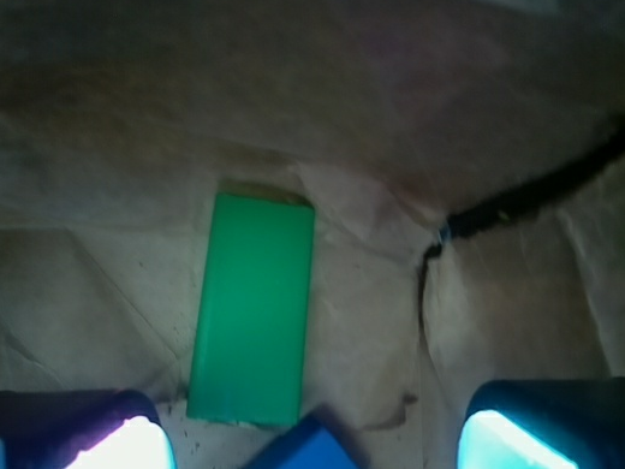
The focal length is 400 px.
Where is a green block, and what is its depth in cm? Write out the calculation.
Pixel: (251, 327)
Endpoints: (242, 420), (264, 200)
Apparent size = √((264 - 242)² + (420 - 200)²) = 221 px
True size ≈ 6.3 cm
Depth = focal length · true size / apparent size = 400 · 6.3 / 221 = 11.4 cm
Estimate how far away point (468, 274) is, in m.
0.117
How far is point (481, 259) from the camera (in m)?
0.111
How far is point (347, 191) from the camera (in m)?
0.120
